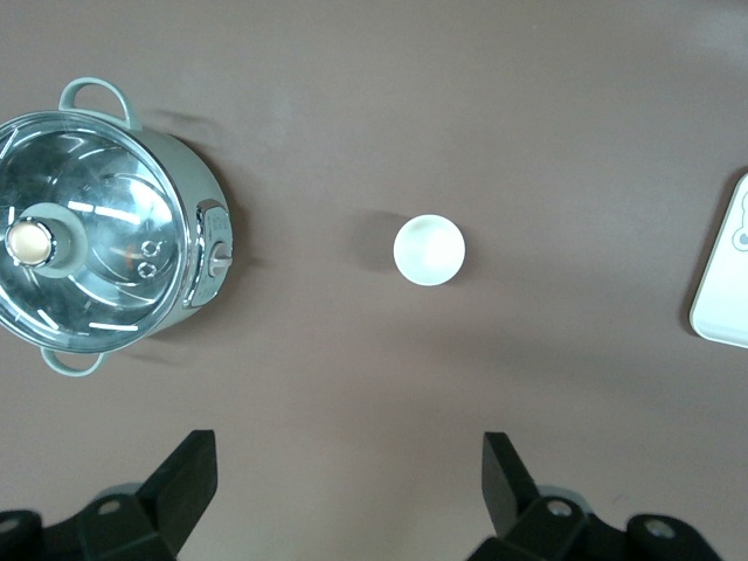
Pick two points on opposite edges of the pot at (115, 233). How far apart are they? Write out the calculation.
Physical size ~ 23.7 cm
Opposite edges: (26, 115), (156, 330)
Size in the image = sqrt((156 - 26)**2 + (330 - 115)**2) = 251 px
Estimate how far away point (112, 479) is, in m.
0.650
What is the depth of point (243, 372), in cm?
61.3
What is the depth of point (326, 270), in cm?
58.5
